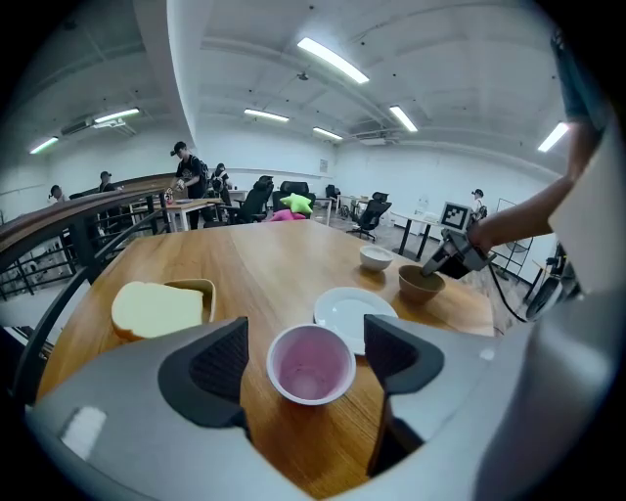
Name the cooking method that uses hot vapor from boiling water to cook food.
Steaming

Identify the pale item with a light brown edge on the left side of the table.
It looks like a slice of bread.

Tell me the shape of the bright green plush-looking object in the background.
It is shaped like a star.

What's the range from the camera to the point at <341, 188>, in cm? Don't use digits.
six hundred thirty-eight centimetres

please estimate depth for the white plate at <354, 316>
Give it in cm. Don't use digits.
twenty-five centimetres

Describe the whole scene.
A wooden table holds a pink cup, a white plate, two bowls and what looks like a slice of bread by a tray, with dark gripper fingers on either side of the cup. On the right, someone's arm holds a device over the brown bowl. Behind the table is a bright room with white walls, ceiling lights, office chairs, desks and several people.

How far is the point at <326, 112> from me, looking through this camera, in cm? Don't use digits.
three hundred seventy-eight centimetres

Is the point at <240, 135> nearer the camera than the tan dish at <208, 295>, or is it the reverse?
the tan dish at <208, 295>

